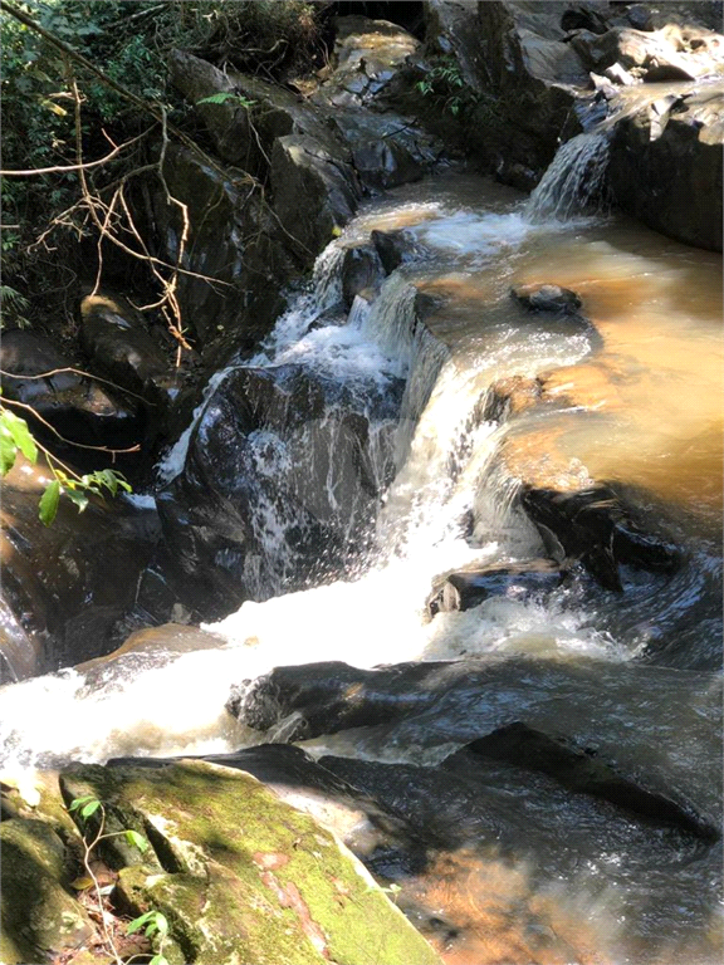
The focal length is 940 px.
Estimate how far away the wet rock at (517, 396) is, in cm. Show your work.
Edges: (484, 407), (544, 389)
Real span: about 39.9 cm
Span in the image = sqrt((544 - 484)^2 + (407 - 389)^2) = 63 px
Depth = focal length * real span / span in the image = 940 * 39.9 / 63 = 595.3 cm
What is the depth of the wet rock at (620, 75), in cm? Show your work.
Edges: (608, 66), (632, 85)
Real span: about 30.4 cm
Span in the image = sqrt((632 - 608)^2 + (85 - 66)^2) = 31 px
Depth = focal length * real span / span in the image = 940 * 30.4 / 31 = 921.8 cm
